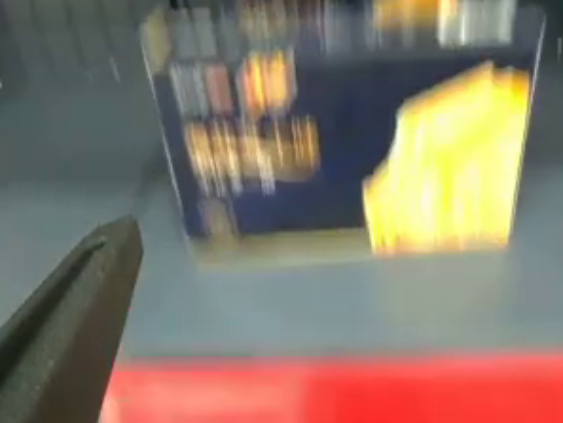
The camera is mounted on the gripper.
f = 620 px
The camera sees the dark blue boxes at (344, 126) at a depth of 12 inches.
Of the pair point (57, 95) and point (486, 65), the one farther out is point (57, 95).
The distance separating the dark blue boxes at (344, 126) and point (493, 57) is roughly 3 inches.
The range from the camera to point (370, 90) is 12 inches.
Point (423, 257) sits 12 inches from the camera.
